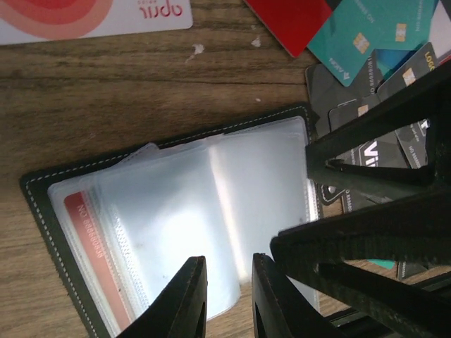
the red card at (293, 21) approach depth from the gripper tips ... 10.2 centimeters
alignment offset from the tool axis to the red card at (293, 21) ... 3.6 centimeters to the right, 8.3 centimeters up
